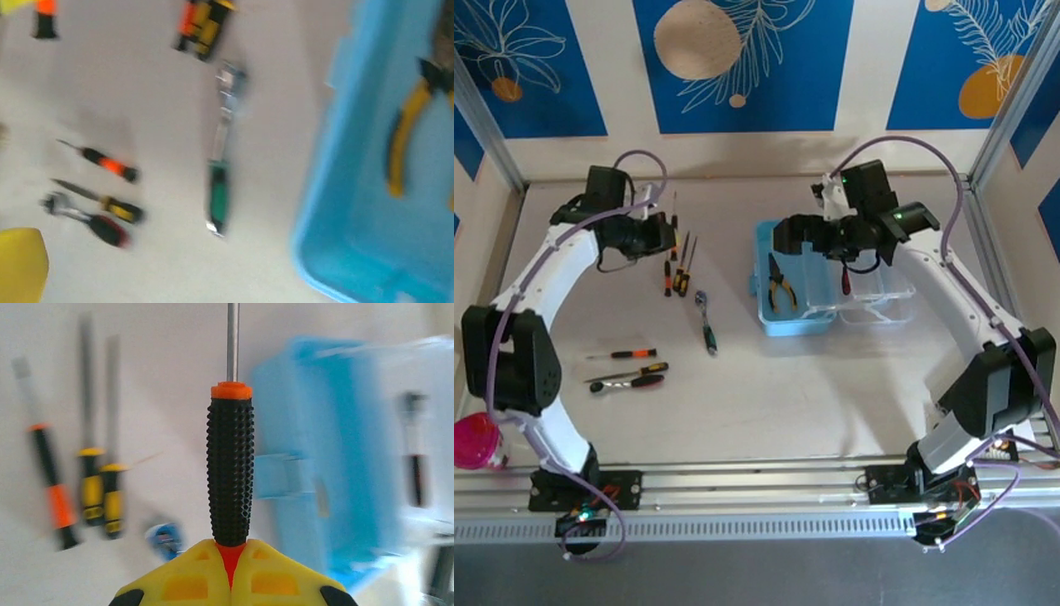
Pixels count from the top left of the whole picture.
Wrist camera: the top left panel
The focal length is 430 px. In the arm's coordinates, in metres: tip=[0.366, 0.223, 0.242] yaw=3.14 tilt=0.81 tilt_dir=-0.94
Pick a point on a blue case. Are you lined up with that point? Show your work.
Blue case: pixel (350, 164)
Going straight down, the gripper lands at: (435, 194)
Gap right in the picture ≈ -0.050 m
Gap up in the picture ≈ 0.020 m
Picture right, in the arm's axes = (cos(yaw), sin(yaw)) = (cos(3.14), sin(3.14)) = (-1.000, 0.002)
Picture up, in the arm's axes = (-sin(yaw), cos(yaw)) = (-0.002, -1.000)
Move = gap right × picture right + gap up × picture up = -0.050 × (-1.000, 0.002) + 0.020 × (-0.002, -1.000) = (0.050, -0.020) m
Target = tip + move = (0.366, 0.223) + (0.050, -0.020) = (0.416, 0.203) m
Distance to move = √(0.050² + (-0.020)²) = 0.054 m
Lined up (within 0.02 m)? 0.054 ≥ 0.02, so no
